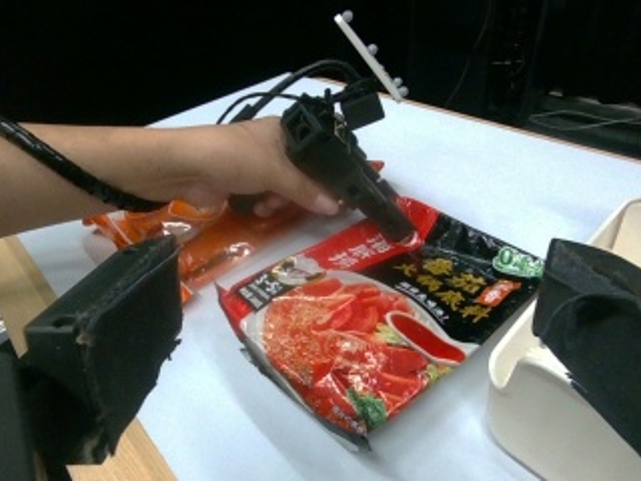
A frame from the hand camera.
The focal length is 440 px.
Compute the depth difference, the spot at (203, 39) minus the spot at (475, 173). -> It's 32.9 inches farther away.
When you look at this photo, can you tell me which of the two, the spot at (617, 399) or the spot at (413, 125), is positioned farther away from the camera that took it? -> That would be the spot at (413, 125).
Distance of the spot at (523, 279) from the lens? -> I'd estimate 11.8 inches.
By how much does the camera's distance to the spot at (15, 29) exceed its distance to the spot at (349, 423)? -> It's 28.7 inches farther away.
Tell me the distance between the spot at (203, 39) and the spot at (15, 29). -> Best guess: 19.5 inches.
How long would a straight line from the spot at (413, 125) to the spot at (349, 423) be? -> Looks like 17.1 inches.
